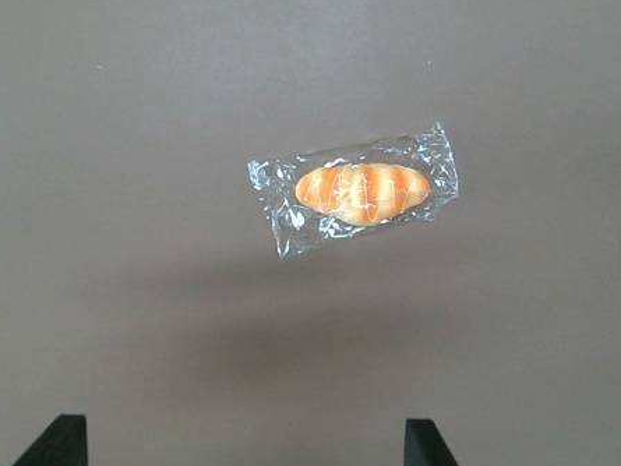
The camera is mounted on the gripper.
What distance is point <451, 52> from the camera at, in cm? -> 54.1
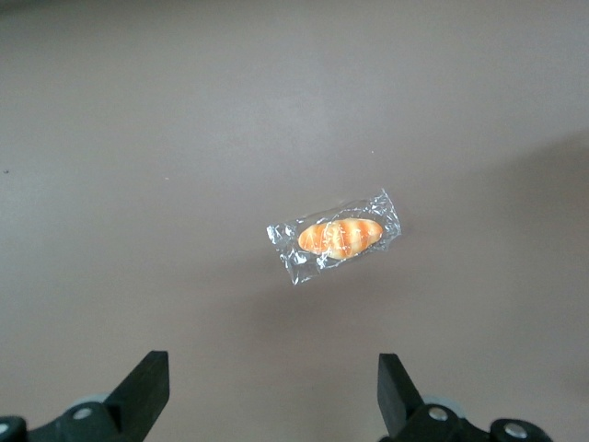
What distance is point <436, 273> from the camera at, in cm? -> 58.9
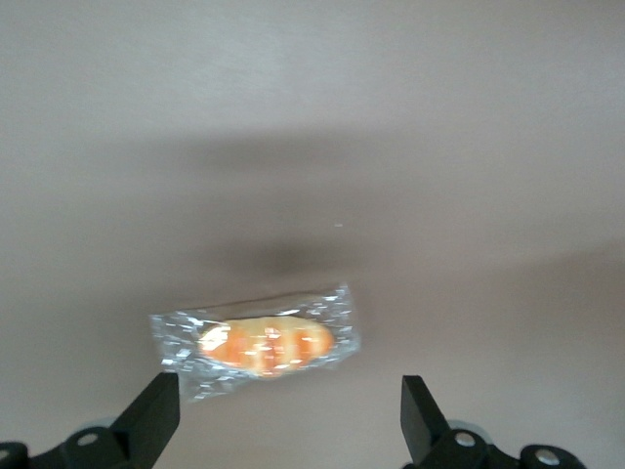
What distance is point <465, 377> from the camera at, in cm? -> 46.8
